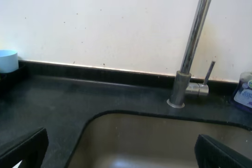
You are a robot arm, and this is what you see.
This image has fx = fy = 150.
how much left or right till im lined up with the soap bottle at 251,91
Tell me briefly. Answer: About 12.7 inches to the right.
What's the along-axis gap between the gripper tips and the soap bottle at 251,91? Answer in a sentence. Answer: The soap bottle at 251,91 is 10.3 inches ahead.
